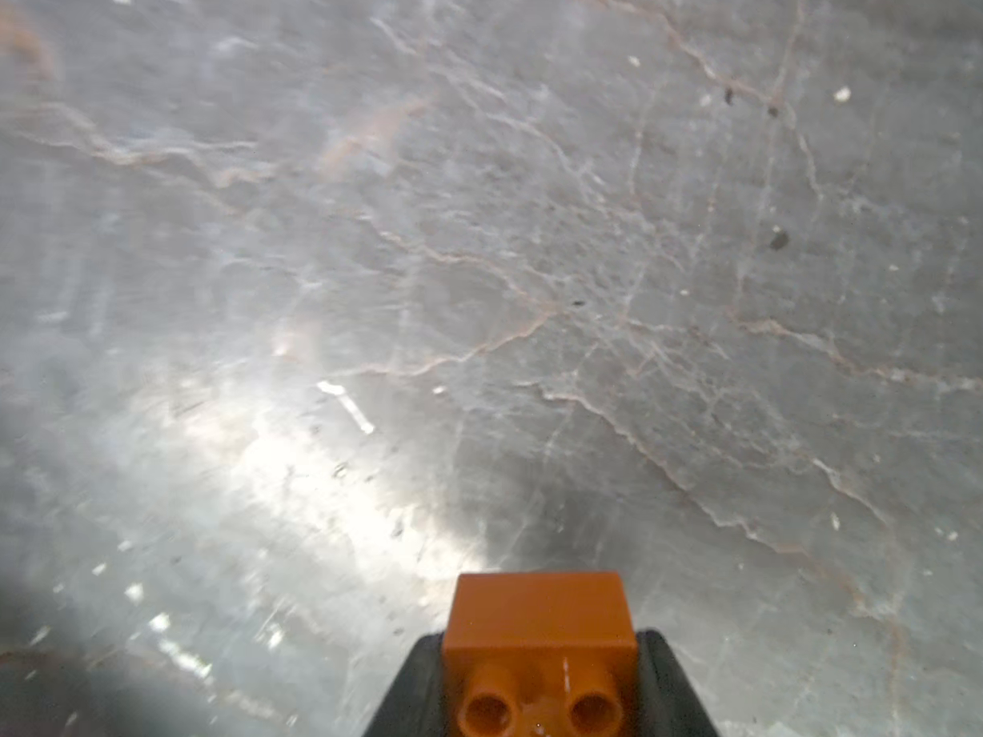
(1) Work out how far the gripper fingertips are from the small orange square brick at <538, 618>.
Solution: I estimate 1.0 cm.
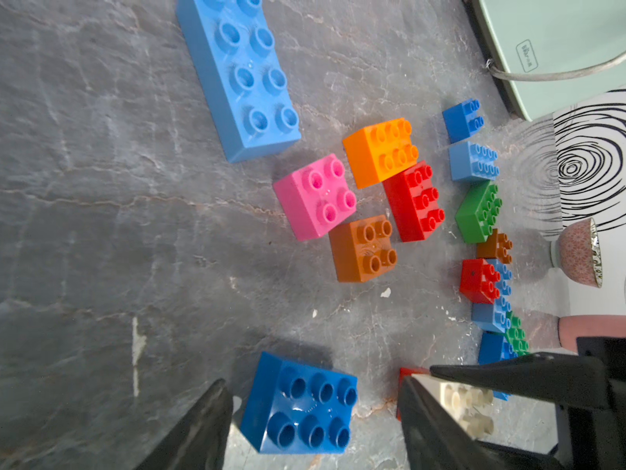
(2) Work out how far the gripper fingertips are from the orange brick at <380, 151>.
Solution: I estimate 12.8 cm.
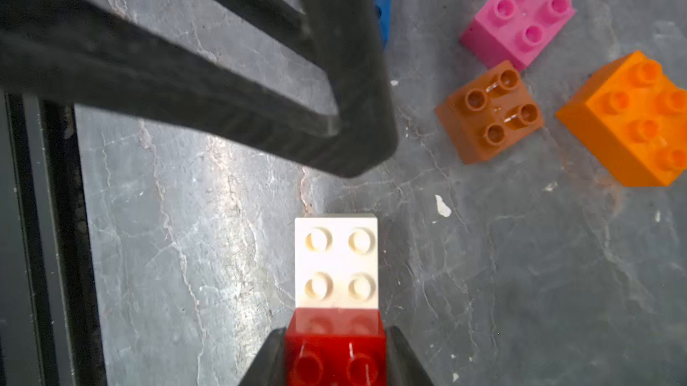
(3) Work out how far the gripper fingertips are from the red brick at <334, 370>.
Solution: I estimate 1.0 cm.
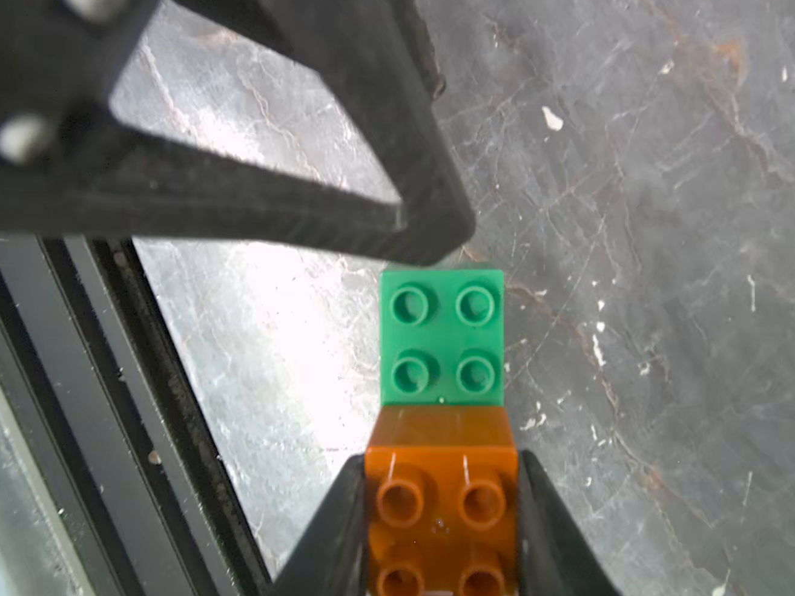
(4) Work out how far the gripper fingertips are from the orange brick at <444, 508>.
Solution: I estimate 1.2 cm.
